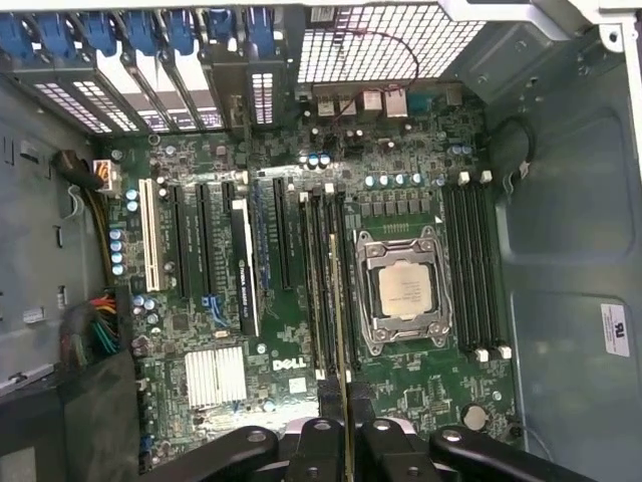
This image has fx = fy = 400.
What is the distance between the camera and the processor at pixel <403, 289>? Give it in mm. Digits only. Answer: 327
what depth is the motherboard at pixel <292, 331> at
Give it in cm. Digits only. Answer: 32.2
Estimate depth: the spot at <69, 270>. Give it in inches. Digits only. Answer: 10.2
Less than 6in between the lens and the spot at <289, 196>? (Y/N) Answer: N
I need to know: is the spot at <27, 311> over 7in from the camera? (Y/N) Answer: Y
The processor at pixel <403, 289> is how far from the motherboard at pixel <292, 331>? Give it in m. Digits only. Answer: 0.097
